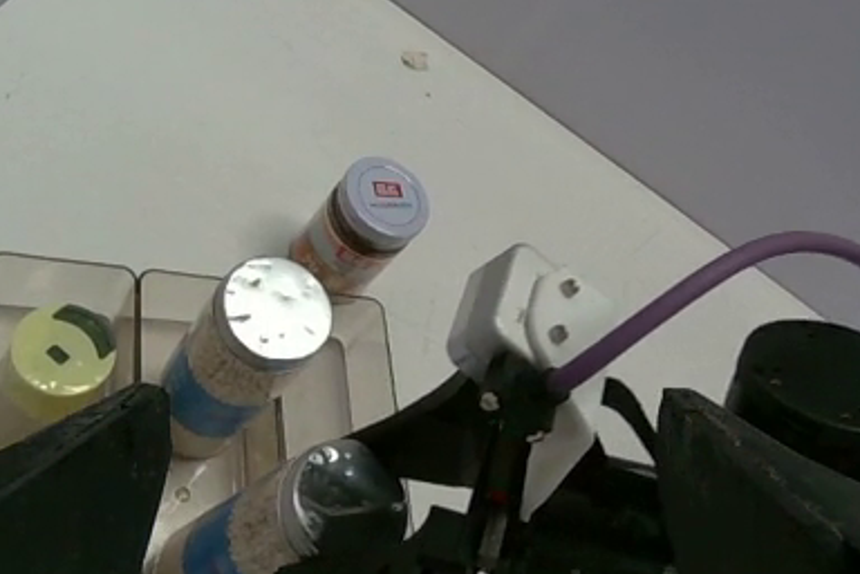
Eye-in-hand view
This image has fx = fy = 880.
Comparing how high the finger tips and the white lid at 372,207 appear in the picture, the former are lower.
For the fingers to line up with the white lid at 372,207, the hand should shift 4.0 cm to the left.
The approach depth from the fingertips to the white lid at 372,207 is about 32.1 cm.
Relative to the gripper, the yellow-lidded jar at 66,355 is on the left.
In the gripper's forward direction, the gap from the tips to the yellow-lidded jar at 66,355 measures 15.5 cm.
